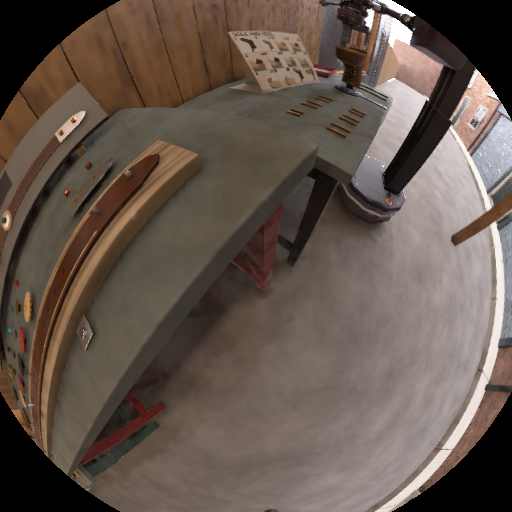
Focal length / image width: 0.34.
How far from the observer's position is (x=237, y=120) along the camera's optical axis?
16.2cm

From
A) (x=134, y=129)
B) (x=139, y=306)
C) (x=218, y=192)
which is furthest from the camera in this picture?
(x=134, y=129)

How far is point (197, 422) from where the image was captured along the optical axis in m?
0.694

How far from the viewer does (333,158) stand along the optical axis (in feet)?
0.963

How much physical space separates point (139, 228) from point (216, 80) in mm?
821

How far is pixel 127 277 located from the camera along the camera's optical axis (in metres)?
0.104

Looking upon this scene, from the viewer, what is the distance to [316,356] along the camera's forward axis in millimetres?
825

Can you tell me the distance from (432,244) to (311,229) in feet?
4.822

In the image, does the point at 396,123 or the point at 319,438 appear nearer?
the point at 319,438

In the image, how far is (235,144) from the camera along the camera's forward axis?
0.470 feet

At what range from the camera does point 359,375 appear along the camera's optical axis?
2.473ft

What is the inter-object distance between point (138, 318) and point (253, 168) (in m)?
0.142

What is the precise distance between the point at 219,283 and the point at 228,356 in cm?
42.7

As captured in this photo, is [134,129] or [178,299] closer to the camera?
[178,299]

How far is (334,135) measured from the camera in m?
0.325

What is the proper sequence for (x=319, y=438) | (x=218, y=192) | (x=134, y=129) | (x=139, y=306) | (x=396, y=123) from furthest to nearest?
(x=396, y=123) > (x=319, y=438) > (x=134, y=129) > (x=218, y=192) > (x=139, y=306)

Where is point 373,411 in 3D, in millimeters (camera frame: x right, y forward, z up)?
(786, 637, -1040)

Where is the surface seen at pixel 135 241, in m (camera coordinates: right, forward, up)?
(-0.094, 0.114, 0.011)

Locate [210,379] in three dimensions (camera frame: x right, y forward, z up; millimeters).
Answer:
(-261, 805, -709)

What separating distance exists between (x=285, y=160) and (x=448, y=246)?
6.833 ft

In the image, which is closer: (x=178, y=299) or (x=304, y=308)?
(x=178, y=299)

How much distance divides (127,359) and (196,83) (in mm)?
843

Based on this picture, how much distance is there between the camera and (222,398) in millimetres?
761
